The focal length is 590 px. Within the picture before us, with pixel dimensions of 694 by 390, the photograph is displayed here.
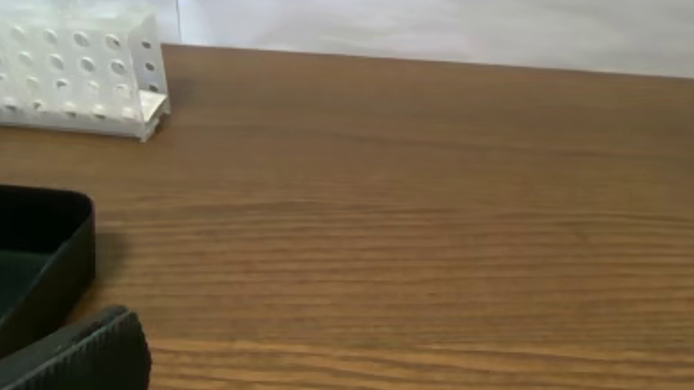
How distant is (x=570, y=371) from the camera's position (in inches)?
11.92

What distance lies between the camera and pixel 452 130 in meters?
0.508

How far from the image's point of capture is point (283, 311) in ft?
1.109

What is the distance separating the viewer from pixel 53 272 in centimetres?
30.2

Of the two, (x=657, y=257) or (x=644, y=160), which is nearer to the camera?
(x=657, y=257)

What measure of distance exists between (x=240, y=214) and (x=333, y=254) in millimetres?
74

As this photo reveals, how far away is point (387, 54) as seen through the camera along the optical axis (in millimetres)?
627

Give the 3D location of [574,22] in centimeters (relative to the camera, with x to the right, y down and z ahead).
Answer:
(24.1, -18.3, 58.8)

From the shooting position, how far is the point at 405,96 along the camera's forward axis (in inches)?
21.91

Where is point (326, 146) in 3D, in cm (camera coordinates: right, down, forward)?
(-1.5, -4.0, 48.0)

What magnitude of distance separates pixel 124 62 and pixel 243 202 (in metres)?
0.136

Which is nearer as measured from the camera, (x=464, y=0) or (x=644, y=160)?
(x=644, y=160)

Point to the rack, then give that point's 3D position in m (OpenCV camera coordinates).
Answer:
(27, 63), at (-0.227, -0.096, 0.452)

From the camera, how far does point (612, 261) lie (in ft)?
1.218

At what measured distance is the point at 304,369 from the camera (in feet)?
1.007

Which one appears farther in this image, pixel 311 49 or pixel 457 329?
pixel 311 49

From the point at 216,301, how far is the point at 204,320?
0.014 m

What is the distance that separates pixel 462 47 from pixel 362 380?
41.8 centimetres
